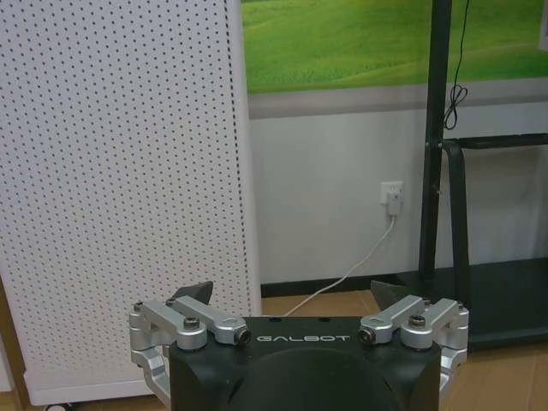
What distance is point 271,36 from the camera at in cm?
The camera is 112 centimeters from point 271,36.
How far is point 428,50 from me, looking through this camera in cm?
116 centimeters from the camera.
Determine whether point 277,287 is positioned at a distance of less than 63 centimeters from the camera.
nope
How much distance separates the camera from point 371,229 in cm?
It's 131 centimeters away.
distance from camera to point 368,194 in cm?
Close to 128 centimeters.
Depth reading at point 237,53 in cm?
Looks like 65 centimeters.
What distance is point 314,163 from the camera at in cm?
123 centimeters, roughly.
